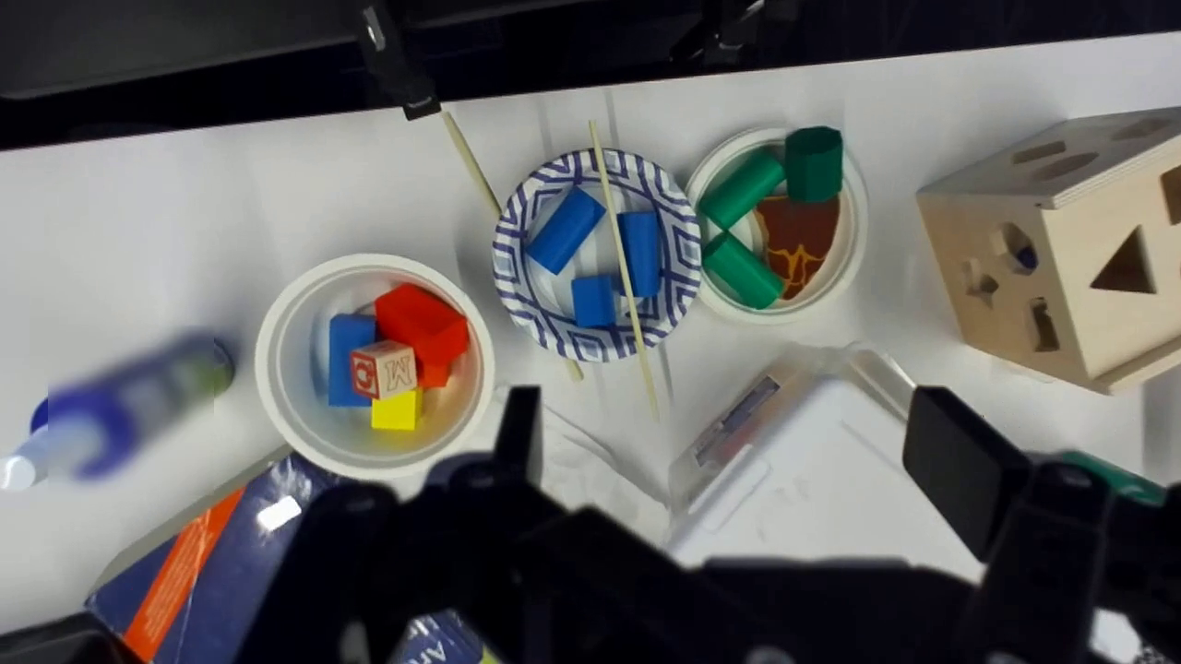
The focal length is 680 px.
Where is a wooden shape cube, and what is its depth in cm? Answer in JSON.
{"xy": [1006, 267], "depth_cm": 48.5}
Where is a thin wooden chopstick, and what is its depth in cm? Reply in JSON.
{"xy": [610, 206], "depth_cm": 47.8}
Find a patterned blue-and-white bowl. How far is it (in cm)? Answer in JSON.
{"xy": [506, 249], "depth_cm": 47.0}
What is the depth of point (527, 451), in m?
0.128
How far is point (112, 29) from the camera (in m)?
0.329
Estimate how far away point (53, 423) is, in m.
0.326
